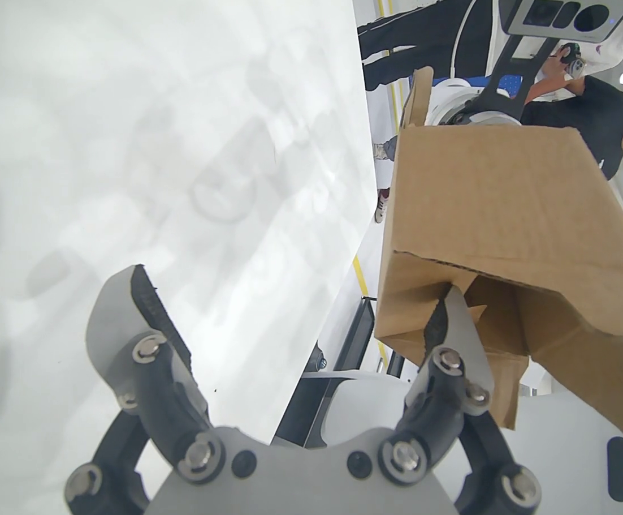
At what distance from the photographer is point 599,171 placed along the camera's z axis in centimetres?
10.3

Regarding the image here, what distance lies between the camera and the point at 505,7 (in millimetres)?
157

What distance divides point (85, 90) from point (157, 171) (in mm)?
61

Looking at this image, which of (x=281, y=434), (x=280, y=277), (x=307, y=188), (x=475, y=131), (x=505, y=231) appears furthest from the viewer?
(x=281, y=434)

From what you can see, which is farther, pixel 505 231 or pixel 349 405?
pixel 349 405

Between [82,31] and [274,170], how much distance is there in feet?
0.652

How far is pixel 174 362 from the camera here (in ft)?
0.259

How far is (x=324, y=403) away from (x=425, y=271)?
0.723 meters

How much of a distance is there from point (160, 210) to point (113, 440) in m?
0.168

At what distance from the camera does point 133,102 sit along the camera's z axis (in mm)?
179

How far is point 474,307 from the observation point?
0.144 m

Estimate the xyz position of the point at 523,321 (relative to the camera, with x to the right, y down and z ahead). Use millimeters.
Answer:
(117, 35, 145)

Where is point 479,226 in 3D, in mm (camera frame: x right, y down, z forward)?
(60, -11, 96)

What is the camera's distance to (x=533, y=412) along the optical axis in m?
0.364

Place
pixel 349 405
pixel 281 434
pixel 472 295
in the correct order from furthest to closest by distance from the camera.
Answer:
pixel 281 434 → pixel 349 405 → pixel 472 295

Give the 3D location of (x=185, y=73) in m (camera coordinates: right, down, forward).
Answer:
(-0.099, -0.145, 0.212)

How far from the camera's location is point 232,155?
263mm

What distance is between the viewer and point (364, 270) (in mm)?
2390

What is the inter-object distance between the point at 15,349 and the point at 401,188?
0.211 m

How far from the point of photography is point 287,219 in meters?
0.355

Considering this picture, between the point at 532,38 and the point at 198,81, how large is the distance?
25.4cm

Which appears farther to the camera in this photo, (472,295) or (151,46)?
(151,46)
